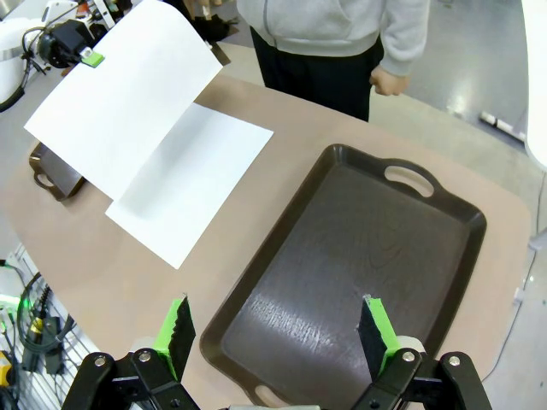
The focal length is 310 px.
the flat sheet seen at (197,180) camera distance (cm) = 54
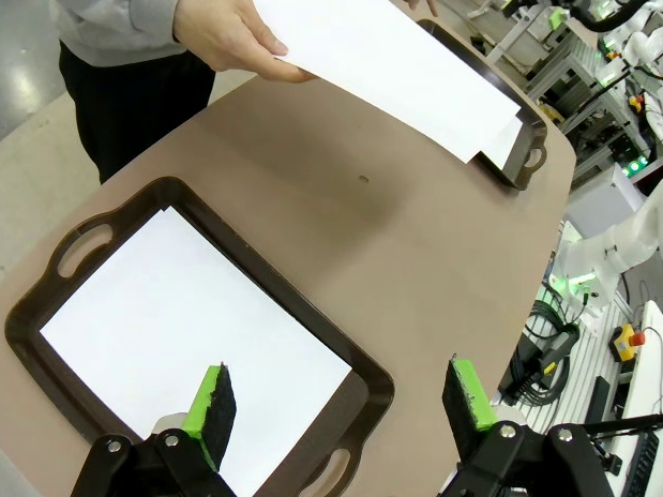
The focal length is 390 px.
the held sheet seen at (383,56) camera distance (cm) = 33
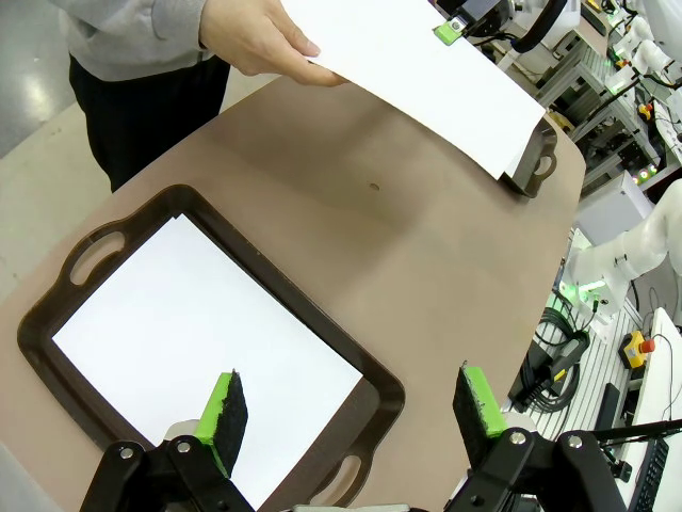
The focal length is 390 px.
the point at (64,88) camera distance (cm) = 137
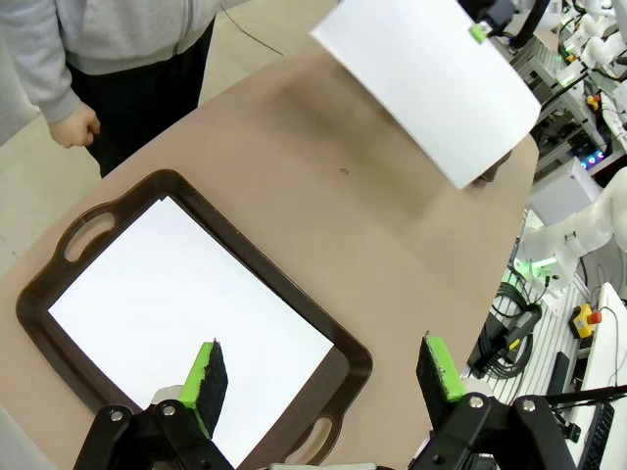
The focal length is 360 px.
the white sheet seen at (431,82) camera distance (cm) = 41
